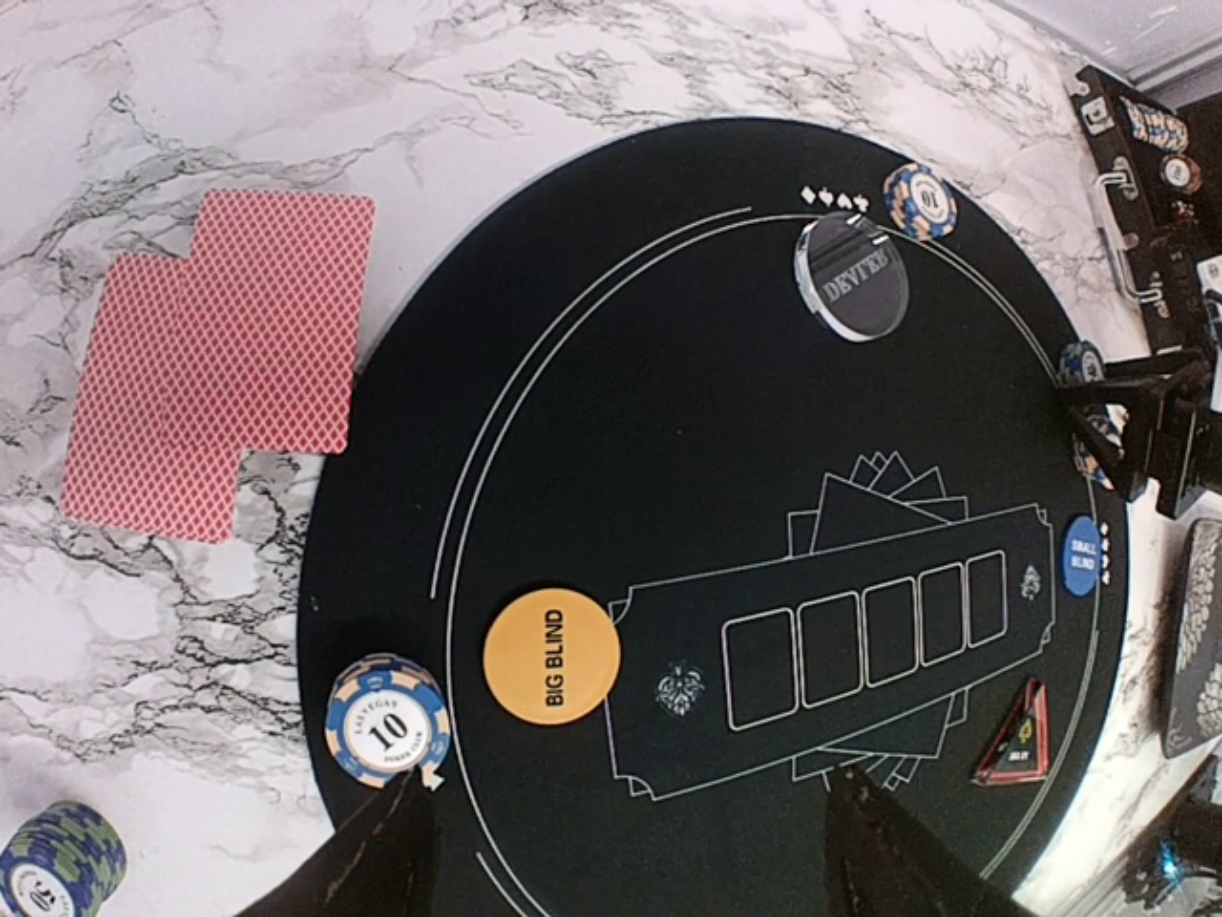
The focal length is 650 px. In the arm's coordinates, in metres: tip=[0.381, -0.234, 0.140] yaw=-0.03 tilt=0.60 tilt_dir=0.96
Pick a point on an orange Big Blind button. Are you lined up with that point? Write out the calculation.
Orange Big Blind button: at (554, 640)
Where the gripper would land, going straight down: (501, 651)
Error right in the image ≈ 0.019 m
Error up in the image ≈ 0.003 m
Image right, in the arm's axes = (cos(yaw), sin(yaw)) = (cos(-0.03), sin(-0.03)) = (1.000, -0.030)
Image up, in the arm's axes = (-sin(yaw), cos(yaw)) = (0.030, 1.000)
Move = error right * image right + error up * image up = 0.019 * (1.000, -0.030) + 0.003 * (0.030, 1.000) = (0.019, 0.002) m
Target = tip + move = (0.381, -0.234) + (0.019, 0.002) = (0.400, -0.232) m
Distance to move = sqrt(0.019^2 + 0.002^2) = 0.019 m
Lined up (within 0.02 m)? 0.019 < 0.02, so yes
